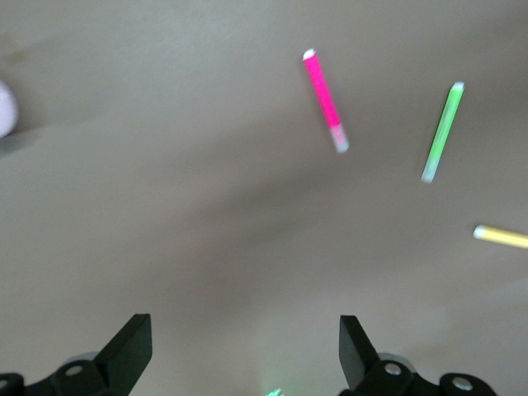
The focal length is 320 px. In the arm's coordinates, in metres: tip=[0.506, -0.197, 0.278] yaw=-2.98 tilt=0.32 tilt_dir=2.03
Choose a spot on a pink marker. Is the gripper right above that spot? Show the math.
Pink marker: at (310, 59)
Where the gripper would land: (237, 167)
Gap right in the image ≈ 0.094 m
Gap up in the image ≈ 0.130 m
Image right, in the arm's axes = (cos(yaw), sin(yaw)) = (cos(-2.98), sin(-2.98)) = (-0.987, -0.161)
Image up, in the arm's axes = (-sin(yaw), cos(yaw)) = (0.161, -0.987)
Move = gap right · image right + gap up · image up = 0.094 · (-0.987, -0.161) + 0.130 · (0.161, -0.987) = (-0.072, -0.143) m
Target = tip + move = (0.506, -0.197) + (-0.072, -0.143) = (0.434, -0.340) m
Distance to move = √((-0.072)² + (-0.143)²) = 0.160 m
Lined up (within 0.02 m)? 0.160 ≥ 0.02, so no
